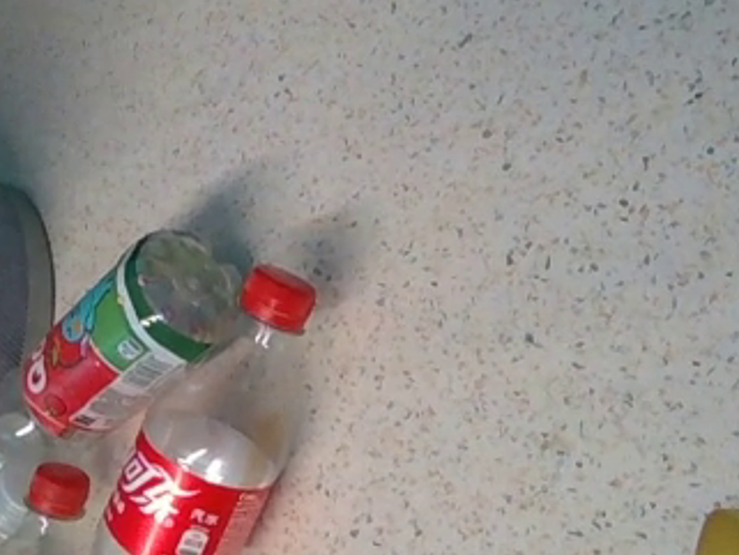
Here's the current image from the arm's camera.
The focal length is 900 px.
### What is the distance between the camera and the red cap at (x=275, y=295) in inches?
14.5 inches.

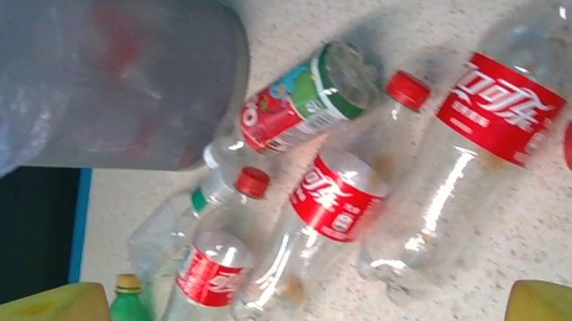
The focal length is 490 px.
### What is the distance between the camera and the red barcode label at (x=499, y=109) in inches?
10.5 inches.

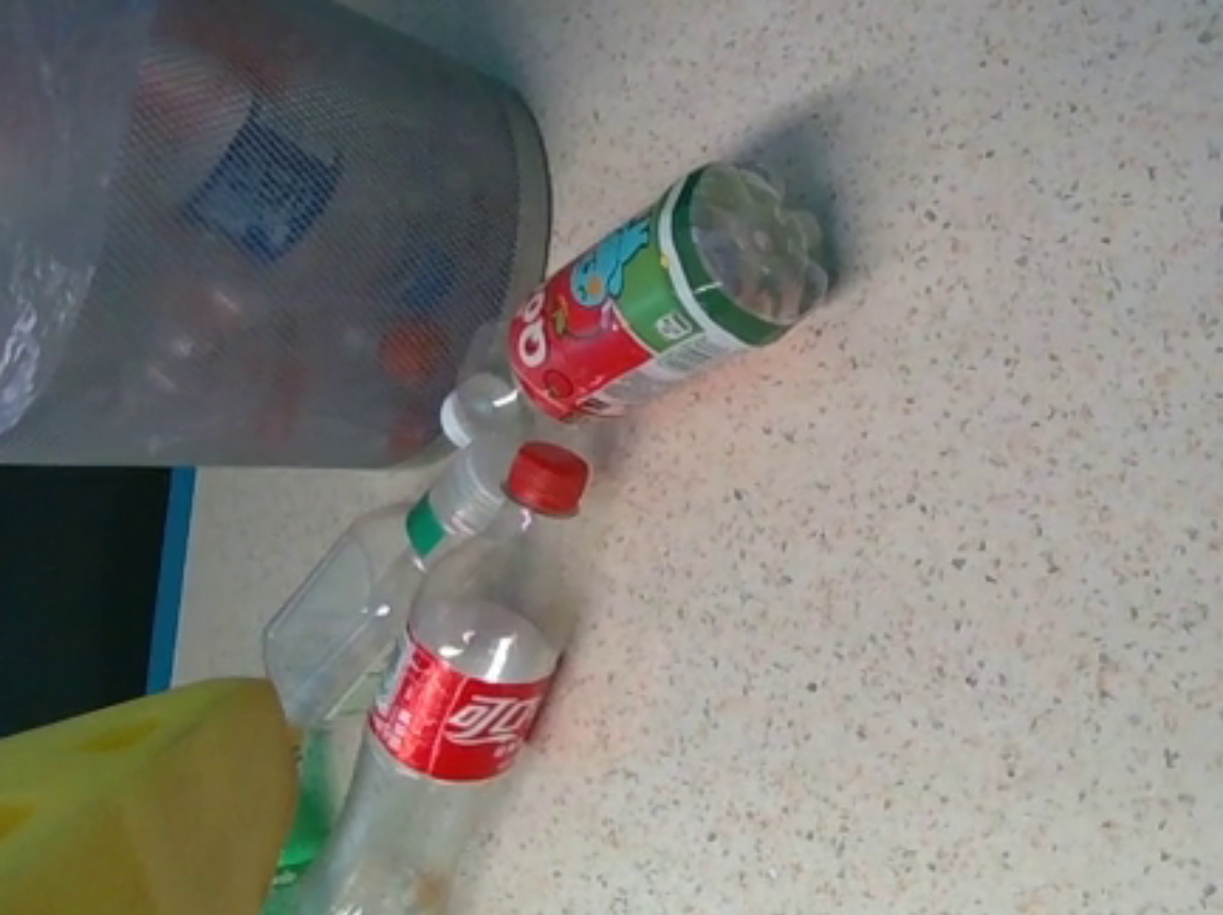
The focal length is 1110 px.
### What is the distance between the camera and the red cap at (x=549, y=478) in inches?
16.6 inches.

